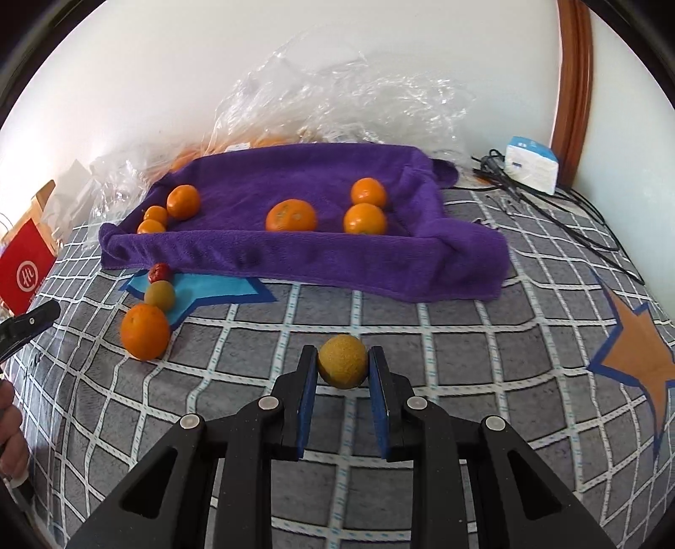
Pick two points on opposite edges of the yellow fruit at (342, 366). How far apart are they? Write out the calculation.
Actual size ≈ 2.5 cm
Edges: (342, 334), (342, 389)
Size in pixels = 389 - 334 = 55 px
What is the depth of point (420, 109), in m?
0.312
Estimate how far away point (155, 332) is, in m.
0.136
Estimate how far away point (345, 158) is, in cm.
30.1
